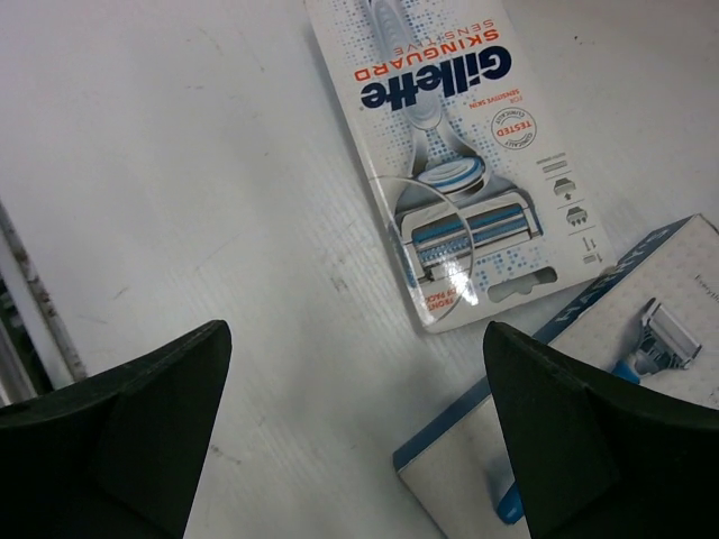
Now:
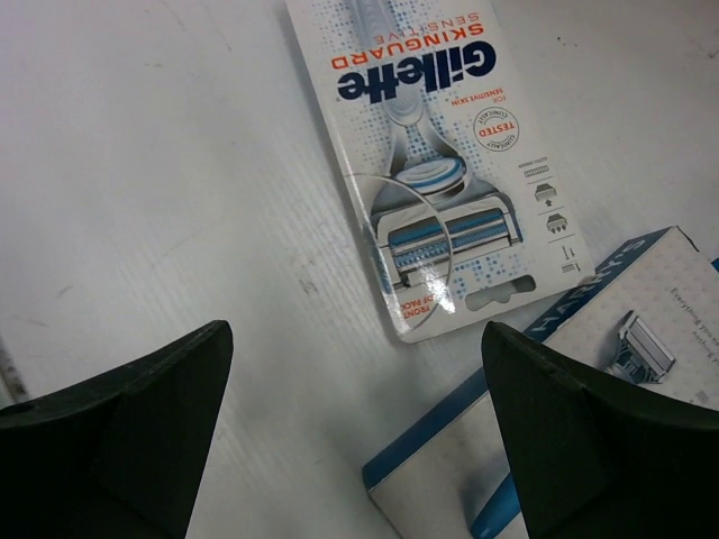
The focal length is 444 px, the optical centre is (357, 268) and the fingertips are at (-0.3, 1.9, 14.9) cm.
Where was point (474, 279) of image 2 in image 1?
[496, 272]
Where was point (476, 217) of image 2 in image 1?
[496, 213]
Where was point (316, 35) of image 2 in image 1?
[339, 51]
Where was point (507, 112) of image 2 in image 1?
[524, 112]
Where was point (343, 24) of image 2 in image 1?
[364, 38]
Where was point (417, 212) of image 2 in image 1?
[439, 210]
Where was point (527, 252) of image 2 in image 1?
[548, 244]
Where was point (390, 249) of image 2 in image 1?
[414, 246]
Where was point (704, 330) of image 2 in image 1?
out of view
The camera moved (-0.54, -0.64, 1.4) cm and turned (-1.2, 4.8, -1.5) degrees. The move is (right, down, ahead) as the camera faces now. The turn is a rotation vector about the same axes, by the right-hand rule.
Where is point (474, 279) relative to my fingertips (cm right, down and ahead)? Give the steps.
Match in image 1: (496, 272)
Lens distortion: small
Corrected for the turn = (496, 272) rotated by (1.2, -4.8, 1.5) degrees = (456, 266)
Parallax in x = 456 − 474 = -18 px
Pixels from centre = 456 − 357 = 99 px
Depth = (focal length × move right − pixels from centre × move ahead) ÷ parallax = (444 × (-0.54) − 99 × 1.4) ÷ (-18) = (-239.76 − 138.6) ÷ (-18) = -378.36 ÷ (-18) = 21.0 cm
Right of the camera = (x − centre x) × depth ÷ focal length = (474 − 357) × 21.0 ÷ 444 = 5.5 cm
Down from the camera = (y − centre y) × depth ÷ focal length = (279 − 268) × 21.0 ÷ 444 = 0.5 cm
From the fingertips = (right, down, depth) − fingertips = (5.5, 0.5, 21.0) − (-0.3, 1.9, 14.9) = (5.8, -1.4, 6.1) cm
Between the fingers? no
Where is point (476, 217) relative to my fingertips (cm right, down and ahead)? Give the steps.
Match in image 1: (496, 213)
Lens distortion: small
Corrected for the turn = (496, 213) rotated by (1.2, -4.8, 1.5) degrees = (458, 208)
Parallax in x = 458 − 476 = -18 px
Pixels from centre = 458 − 357 = 101 px
Depth = (focal length × move right − pixels from centre × move ahead) ÷ parallax = (444 × (-0.54) − 101 × 1.4) ÷ (-18) = (-239.76 − 141.4) ÷ (-18) = -381.16 ÷ (-18) = 21.2 cm
Right of the camera = (x − centre x) × depth ÷ focal length = (476 − 357) × 21.2 ÷ 444 = 5.7 cm
Down from the camera = (y − centre y) × depth ÷ focal length = (217 − 268) × 21.2 ÷ 444 = -2.4 cm
From the fingertips = (right, down, depth) − fingertips = (5.7, -2.4, 21.2) − (-0.3, 1.9, 14.9) = (6.0, -4.3, 6.3) cm
Between the fingers? no
